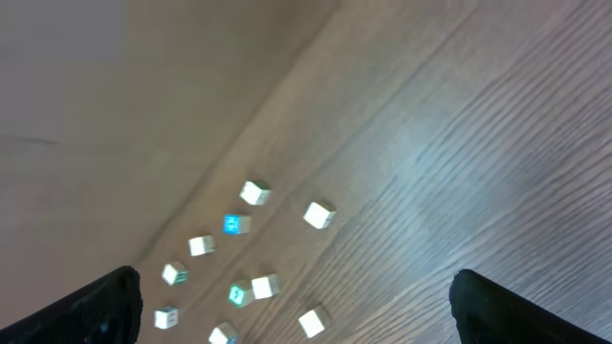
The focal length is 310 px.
I'd like to know the width of the block at (321, 211). Roughly is fine. Answer in a sentence. Answer: The physical width of the block at (321, 211) comes out to 38 millimeters.
What distance separates the block at (321, 211) from the camera? Roughly is fine. Answer in a sentence. Answer: The range from the camera to the block at (321, 211) is 452 millimeters.
